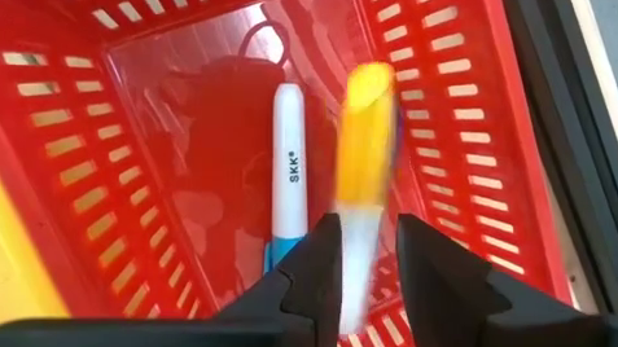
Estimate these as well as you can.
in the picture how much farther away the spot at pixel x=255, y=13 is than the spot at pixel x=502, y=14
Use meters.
0.040 meters.

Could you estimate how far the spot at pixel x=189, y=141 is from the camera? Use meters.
0.141 meters.

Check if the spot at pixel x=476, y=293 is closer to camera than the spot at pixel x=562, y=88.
Yep.

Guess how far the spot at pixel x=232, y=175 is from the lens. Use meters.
0.145 meters.

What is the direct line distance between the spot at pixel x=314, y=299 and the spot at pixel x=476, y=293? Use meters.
0.025 meters.

